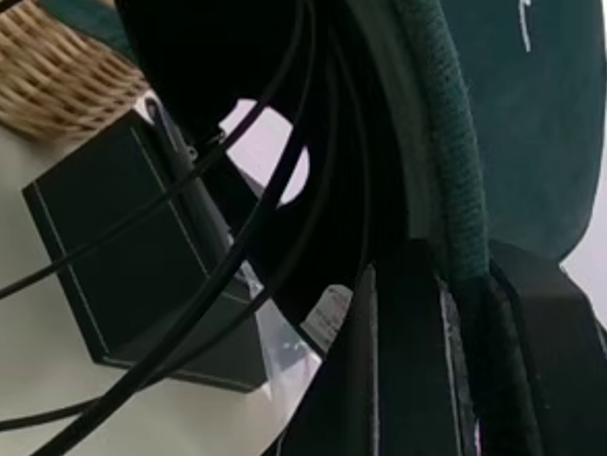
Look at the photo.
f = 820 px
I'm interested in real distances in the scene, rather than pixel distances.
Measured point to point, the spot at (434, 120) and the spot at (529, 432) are 33 millimetres apart.
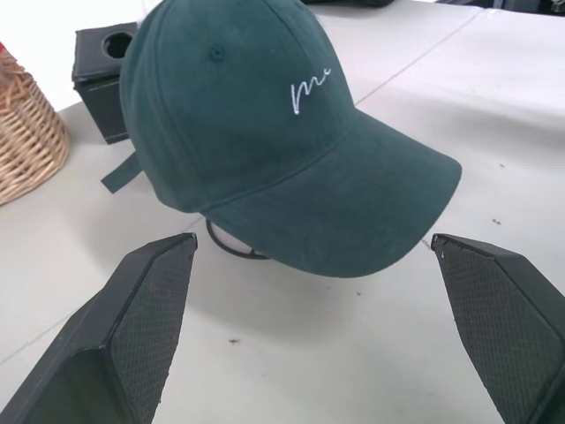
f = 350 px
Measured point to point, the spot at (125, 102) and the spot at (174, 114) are 43 millimetres apart.
